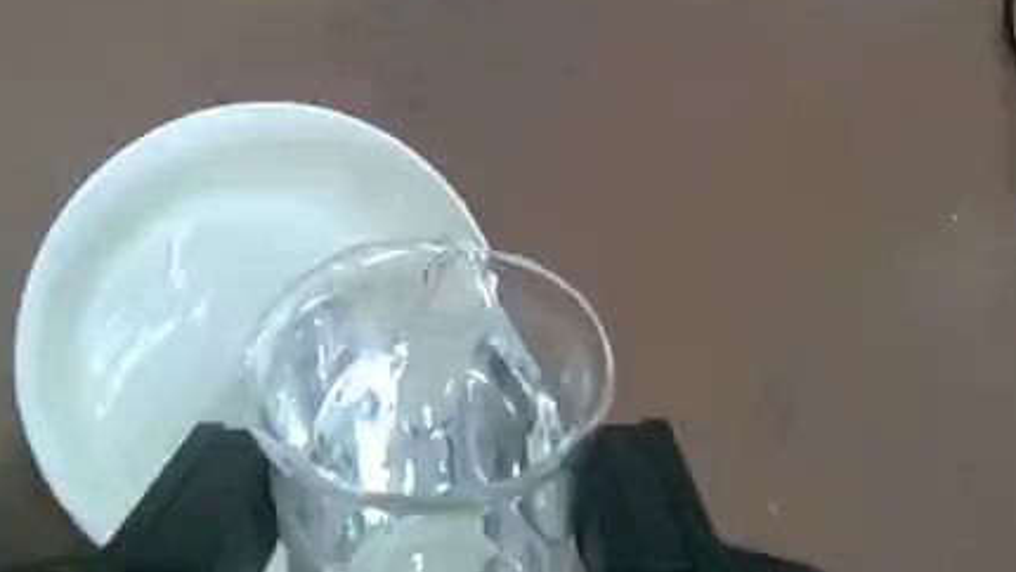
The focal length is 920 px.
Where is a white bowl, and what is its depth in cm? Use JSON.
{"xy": [161, 263], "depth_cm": 25.2}
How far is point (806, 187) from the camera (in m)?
0.375
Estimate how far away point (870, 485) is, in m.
0.350
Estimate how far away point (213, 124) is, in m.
0.226
